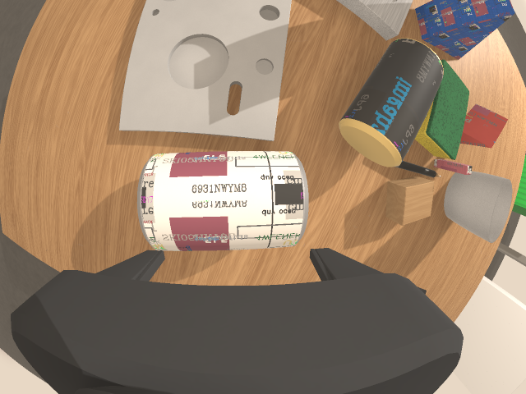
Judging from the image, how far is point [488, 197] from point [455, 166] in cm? 6.6
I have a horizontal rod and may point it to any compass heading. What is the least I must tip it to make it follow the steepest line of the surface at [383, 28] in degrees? 89
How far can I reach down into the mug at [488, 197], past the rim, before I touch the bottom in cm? 8.4
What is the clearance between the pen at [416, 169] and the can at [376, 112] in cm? 2.7
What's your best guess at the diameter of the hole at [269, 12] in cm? 1.9
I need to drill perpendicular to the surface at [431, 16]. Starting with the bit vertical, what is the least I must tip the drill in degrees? 90
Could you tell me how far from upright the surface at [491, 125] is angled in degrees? 22
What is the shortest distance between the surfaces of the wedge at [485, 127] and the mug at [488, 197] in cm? 3.9
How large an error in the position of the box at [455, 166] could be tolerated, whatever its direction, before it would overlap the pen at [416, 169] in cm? 0.6
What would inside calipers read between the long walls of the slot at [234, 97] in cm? 1.1
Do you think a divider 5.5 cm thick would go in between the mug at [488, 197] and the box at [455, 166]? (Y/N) N
